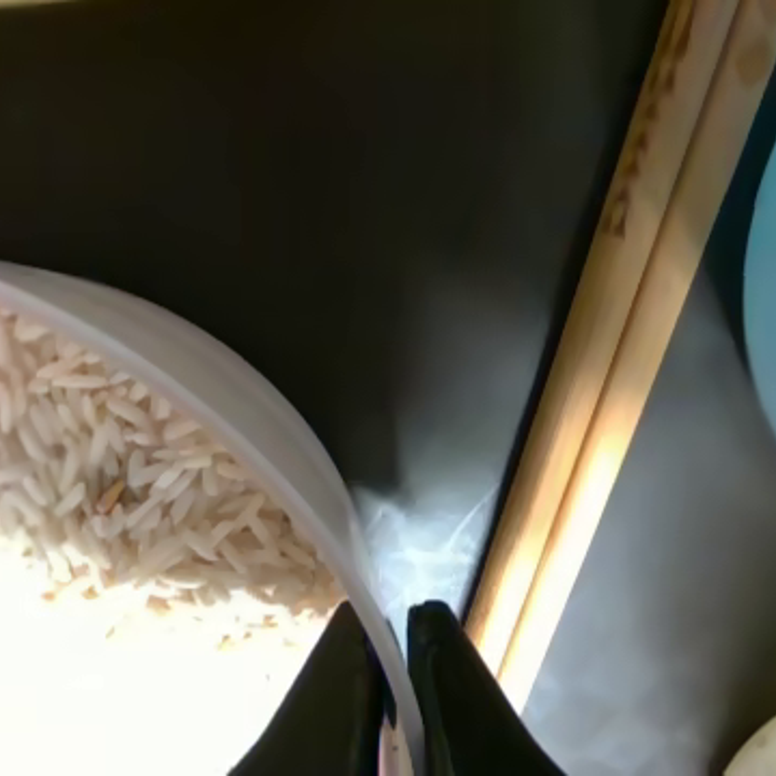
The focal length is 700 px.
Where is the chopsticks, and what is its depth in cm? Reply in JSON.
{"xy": [619, 369], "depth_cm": 10.1}
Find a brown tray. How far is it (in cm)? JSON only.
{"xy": [231, 149], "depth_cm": 9.1}
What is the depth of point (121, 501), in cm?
10.1
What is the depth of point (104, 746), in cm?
11.9
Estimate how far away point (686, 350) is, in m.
0.105
